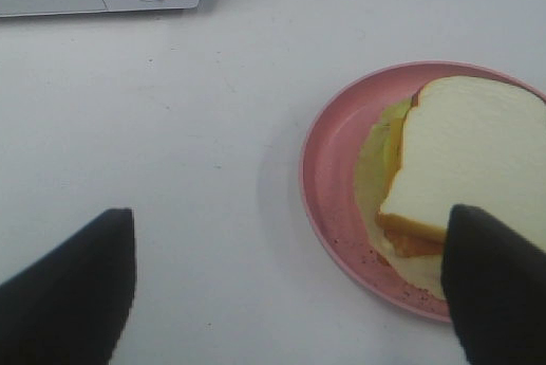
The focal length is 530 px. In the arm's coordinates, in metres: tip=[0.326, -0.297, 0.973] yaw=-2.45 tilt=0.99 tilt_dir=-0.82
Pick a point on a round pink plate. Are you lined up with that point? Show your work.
Round pink plate: pixel (332, 181)
Spot straight below the gripper: below the picture
Error right in the picture ≈ 0.019 m
Error up in the picture ≈ 0.144 m
Picture right, in the arm's axes = (cos(yaw), sin(yaw)) = (cos(-2.45), sin(-2.45)) = (-0.770, -0.638)
Picture up, in the arm's axes = (-sin(yaw), cos(yaw)) = (0.638, -0.770)
Move = error right * picture right + error up * picture up = 0.019 * (-0.770, -0.638) + 0.144 * (0.638, -0.770) = (0.077, -0.123) m
New position = tip + move = (0.326, -0.297) + (0.077, -0.123) = (0.403, -0.420) m
Length of the move = sqrt(0.077^2 + (-0.123)^2) = 0.145 m
Lined up (within 0.02 m)? 0.145 >= 0.02, so no
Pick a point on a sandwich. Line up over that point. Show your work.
Sandwich: pixel (479, 161)
Spot straight below the gripper: below the picture
Error right in the picture ≈ 0.115 m
Error up in the picture ≈ 0.129 m
Picture right, in the arm's axes = (cos(yaw), sin(yaw)) = (cos(-2.45), sin(-2.45)) = (-0.770, -0.638)
Picture up, in the arm's axes = (-sin(yaw), cos(yaw)) = (0.638, -0.770)
Move = error right * picture right + error up * picture up = 0.115 * (-0.770, -0.638) + 0.129 * (0.638, -0.770) = (-0.006, -0.173) m
New position = tip + move = (0.326, -0.297) + (-0.006, -0.173) = (0.320, -0.470) m
Length of the move = sqrt((-0.006)^2 + (-0.173)^2) = 0.173 m
Already lined up (within 0.02 m)? 0.173 >= 0.02, so no
